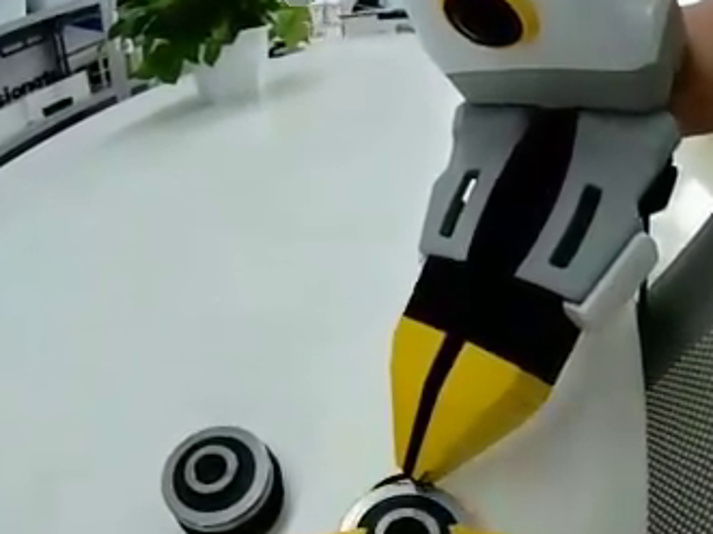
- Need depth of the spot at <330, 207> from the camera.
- 0.340 meters.
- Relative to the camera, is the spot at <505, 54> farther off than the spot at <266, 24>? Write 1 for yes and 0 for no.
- 0
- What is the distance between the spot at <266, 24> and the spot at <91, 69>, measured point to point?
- 2.245 meters.
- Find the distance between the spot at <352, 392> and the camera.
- 0.189 meters.
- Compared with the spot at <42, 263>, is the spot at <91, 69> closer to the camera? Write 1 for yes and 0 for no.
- 0
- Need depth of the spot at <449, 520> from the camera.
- 0.121 meters.
